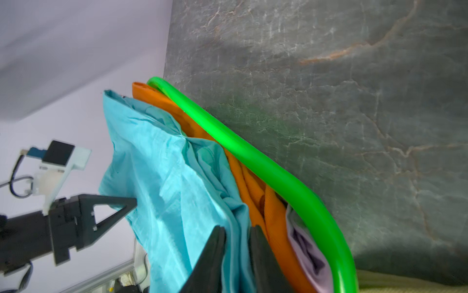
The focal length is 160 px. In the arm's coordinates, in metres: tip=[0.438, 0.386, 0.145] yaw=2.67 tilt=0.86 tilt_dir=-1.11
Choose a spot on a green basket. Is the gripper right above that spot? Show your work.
Green basket: pixel (265, 162)
Spot straight below the gripper: (234, 238)
Gap right in the image ≈ -0.007 m (as if seen from straight overhead; perspective puts the point's pixel right of the landing spot)
Gap up in the image ≈ 0.038 m
Image right, in the arm's axes = (cos(yaw), sin(yaw)) = (cos(2.67), sin(2.67)) = (-0.891, 0.454)
Image up, in the arm's axes = (-sin(yaw), cos(yaw)) = (-0.454, -0.891)
Move = gap right · image right + gap up · image up = -0.007 · (-0.891, 0.454) + 0.038 · (-0.454, -0.891) = (-0.011, -0.037) m
New position = tip + move = (0.438, 0.386) + (-0.011, -0.037) = (0.427, 0.349) m
Distance to move = √((-0.011)² + (-0.037)²) = 0.039 m
Lined up (within 0.02 m)? 0.039 ≥ 0.02, so no
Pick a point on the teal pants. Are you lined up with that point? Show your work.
Teal pants: pixel (164, 165)
Spot straight below the gripper: (234, 238)
Gap right in the image ≈ -0.153 m
Gap up in the image ≈ 0.024 m
Image right, in the arm's axes = (cos(yaw), sin(yaw)) = (cos(2.67), sin(2.67)) = (-0.891, 0.454)
Image up, in the arm's axes = (-sin(yaw), cos(yaw)) = (-0.454, -0.891)
Move = gap right · image right + gap up · image up = -0.153 · (-0.891, 0.454) + 0.024 · (-0.454, -0.891) = (0.125, -0.091) m
New position = tip + move = (0.438, 0.386) + (0.125, -0.091) = (0.563, 0.295) m
Distance to move = √(0.125² + (-0.091)²) = 0.155 m
Lined up (within 0.02 m)? 0.155 ≥ 0.02, so no
